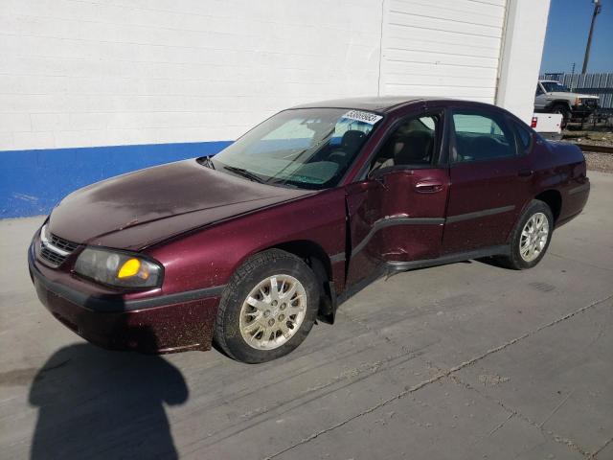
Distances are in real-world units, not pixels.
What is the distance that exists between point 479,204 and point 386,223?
0.91 m

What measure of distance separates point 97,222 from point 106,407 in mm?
1003

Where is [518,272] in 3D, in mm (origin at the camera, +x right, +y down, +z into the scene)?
(1955, 393, 4465)

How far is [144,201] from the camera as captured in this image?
2979 millimetres

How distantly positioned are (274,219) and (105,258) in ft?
2.95

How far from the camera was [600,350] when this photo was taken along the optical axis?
123 inches

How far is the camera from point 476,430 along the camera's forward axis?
2.37 m

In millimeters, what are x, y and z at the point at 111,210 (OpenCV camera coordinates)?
(-1164, -117, 2893)

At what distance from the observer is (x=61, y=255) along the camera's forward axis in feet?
8.73

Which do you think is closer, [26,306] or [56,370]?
[56,370]

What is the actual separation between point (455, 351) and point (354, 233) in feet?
3.24

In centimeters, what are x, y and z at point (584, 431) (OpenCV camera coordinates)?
(137, 99, 238)

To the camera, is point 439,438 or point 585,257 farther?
point 585,257

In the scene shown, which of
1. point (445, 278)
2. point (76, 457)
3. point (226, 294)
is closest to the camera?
point (76, 457)

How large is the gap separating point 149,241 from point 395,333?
5.78ft

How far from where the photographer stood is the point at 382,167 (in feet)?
11.0

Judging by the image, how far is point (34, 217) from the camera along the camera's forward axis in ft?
19.8

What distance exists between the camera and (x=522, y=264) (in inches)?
174

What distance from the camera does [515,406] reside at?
2.55 metres

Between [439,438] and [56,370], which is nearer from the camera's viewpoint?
[439,438]

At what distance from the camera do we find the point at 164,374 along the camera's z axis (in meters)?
2.81

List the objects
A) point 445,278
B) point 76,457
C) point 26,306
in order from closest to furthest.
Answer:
point 76,457 → point 26,306 → point 445,278

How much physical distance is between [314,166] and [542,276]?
2.51 m
